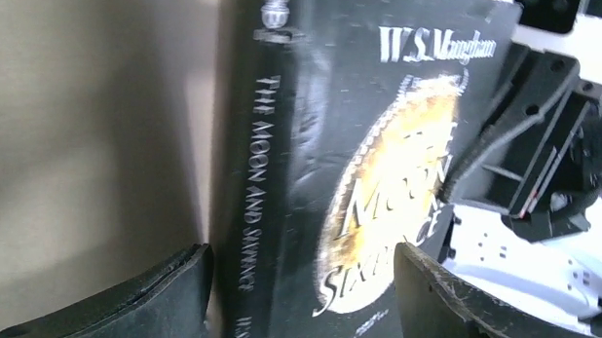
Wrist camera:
Report fingertip-to-black Maugham book range. (in mm) Answer: 71 millimetres
